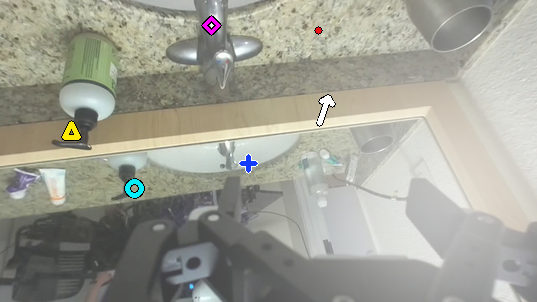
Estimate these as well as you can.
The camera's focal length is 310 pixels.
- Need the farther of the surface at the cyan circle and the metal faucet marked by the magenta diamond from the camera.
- The surface at the cyan circle
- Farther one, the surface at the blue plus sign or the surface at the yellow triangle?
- The surface at the blue plus sign
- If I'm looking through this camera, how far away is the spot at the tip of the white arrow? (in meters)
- 0.546 metres
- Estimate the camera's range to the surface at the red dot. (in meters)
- 0.532 metres
